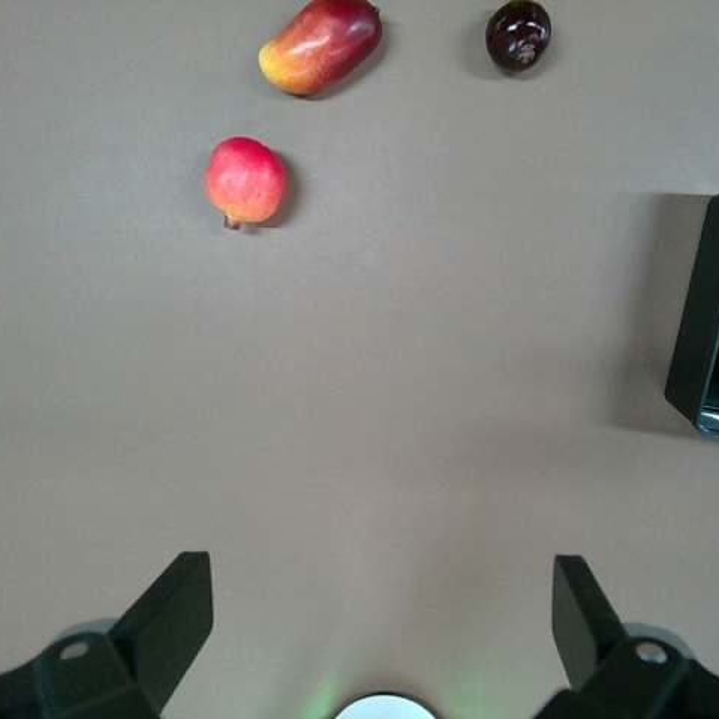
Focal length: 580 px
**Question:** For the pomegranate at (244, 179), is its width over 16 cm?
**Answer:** Nope

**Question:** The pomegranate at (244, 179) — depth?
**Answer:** 53.8 cm

